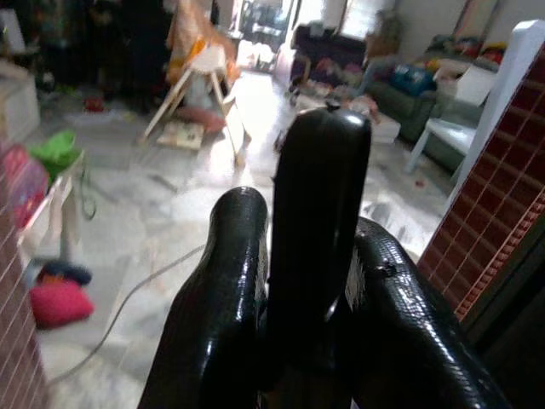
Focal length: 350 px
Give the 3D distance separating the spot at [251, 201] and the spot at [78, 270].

123.8 cm

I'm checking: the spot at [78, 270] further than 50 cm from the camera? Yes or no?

yes

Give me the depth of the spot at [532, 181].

62.8 cm

